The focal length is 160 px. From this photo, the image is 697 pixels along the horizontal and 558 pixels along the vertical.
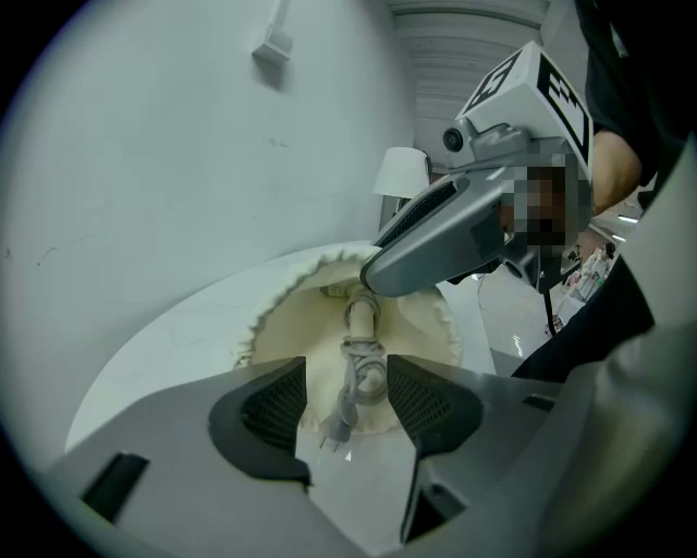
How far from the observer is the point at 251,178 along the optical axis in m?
0.315

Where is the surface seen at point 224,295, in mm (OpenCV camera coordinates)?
(-248, 35, 280)

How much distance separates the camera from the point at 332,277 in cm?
11.8

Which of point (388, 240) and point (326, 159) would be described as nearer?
point (388, 240)

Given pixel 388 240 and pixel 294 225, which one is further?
pixel 294 225

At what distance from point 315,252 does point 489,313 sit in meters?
1.687

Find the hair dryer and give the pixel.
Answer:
(362, 317)

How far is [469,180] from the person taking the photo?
9.2 cm

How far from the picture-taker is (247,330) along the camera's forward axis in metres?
0.095

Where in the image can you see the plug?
(332, 434)

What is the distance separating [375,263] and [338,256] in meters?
0.025

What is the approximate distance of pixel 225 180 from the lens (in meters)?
0.267

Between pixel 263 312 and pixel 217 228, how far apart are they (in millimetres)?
327

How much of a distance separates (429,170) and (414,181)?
0.085 meters

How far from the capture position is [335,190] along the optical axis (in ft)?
2.023

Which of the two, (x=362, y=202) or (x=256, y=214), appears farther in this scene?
(x=362, y=202)

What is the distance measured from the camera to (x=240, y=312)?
251 mm

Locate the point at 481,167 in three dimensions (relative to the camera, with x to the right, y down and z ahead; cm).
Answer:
(10.1, -8.5, 9.0)

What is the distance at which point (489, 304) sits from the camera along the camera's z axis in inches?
50.21
